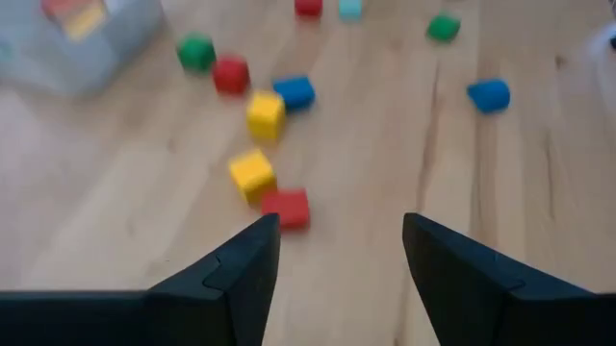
The lateral correction needed for the yellow cube at pixel [251, 169] is to the left.
The TCP reaches the blue cube at pixel [294, 87] after a tool-frame translation of 1.1 in left, 1.2 in up and 9.5 in forward.
The left-right offset of the green cube at pixel [195, 48] with respect to the end effector is 5.4 in left.
